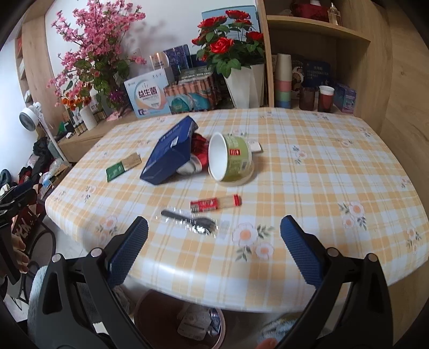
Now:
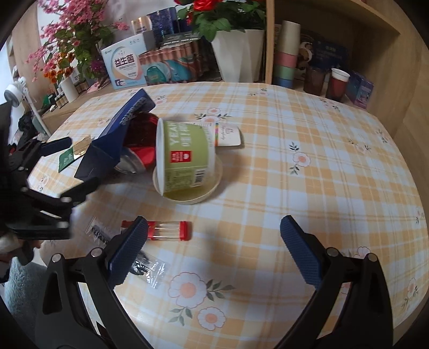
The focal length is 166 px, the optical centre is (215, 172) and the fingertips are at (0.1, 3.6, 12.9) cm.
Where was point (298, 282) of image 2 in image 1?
[313, 225]
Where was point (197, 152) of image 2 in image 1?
[242, 150]
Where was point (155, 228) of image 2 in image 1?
[217, 202]
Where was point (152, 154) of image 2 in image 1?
[205, 158]
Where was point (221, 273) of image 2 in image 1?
[264, 221]
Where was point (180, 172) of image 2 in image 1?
[235, 161]
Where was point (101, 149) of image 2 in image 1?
[179, 152]
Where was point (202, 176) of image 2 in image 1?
[245, 165]
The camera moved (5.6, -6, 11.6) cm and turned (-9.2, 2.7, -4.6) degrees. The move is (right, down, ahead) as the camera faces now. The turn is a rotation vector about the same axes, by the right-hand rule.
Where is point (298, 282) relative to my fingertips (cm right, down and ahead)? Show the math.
In image 1: (313, 225)
Lens distortion: too large to triangulate
Depth ≈ 12.7 cm
Right of the camera ≈ 8.6 cm
Down from the camera ≈ 11.4 cm
From the fingertips = (right, down, depth) - fingertips = (8.6, 11.4, 12.7) - (0.1, 3.6, 12.9) = (8.5, 7.8, -0.2) cm
Between the fingers? no
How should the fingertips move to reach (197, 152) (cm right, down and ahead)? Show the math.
In image 1: (242, 150)
Lens distortion: small
Without the rotation = (242, 150) rotated by (9.2, -2.7, 4.6) degrees = (238, 124)
Disparity in x = 238 - 197 = 41 px
Pixels from centre = 238 - 215 = 23 px
Depth = (focal length * move right - pixels from centre * move ahead) / disparity = (166 * 5.6 - 23 * 11.6) / 41 = (929.6 - 266.8) / 41 = 662.8 / 41 = 16.2 cm
Right of the camera = (x - centre x) * depth / focal length = (197 - 215) * 16.2 / 166 = -1.8 cm
Down from the camera = (y - centre y) * depth / focal length = (152 - 172) * 16.2 / 166 = -2.0 cm
From the fingertips = (right, down, depth) - fingertips = (-1.8, -2.0, 16.2) - (0.1, 3.6, 12.9) = (-1.9, -5.6, 3.3) cm
Between the fingers? no
